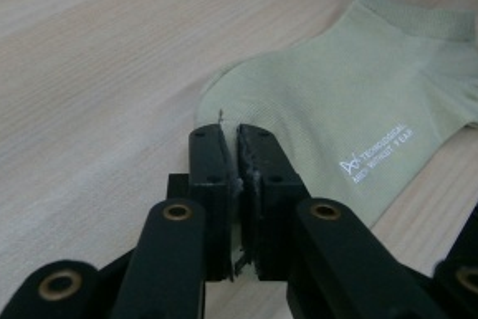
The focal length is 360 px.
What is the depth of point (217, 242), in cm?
7.9
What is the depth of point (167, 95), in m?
0.156
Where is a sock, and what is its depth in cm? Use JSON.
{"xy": [361, 96], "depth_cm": 17.4}
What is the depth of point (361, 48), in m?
0.189
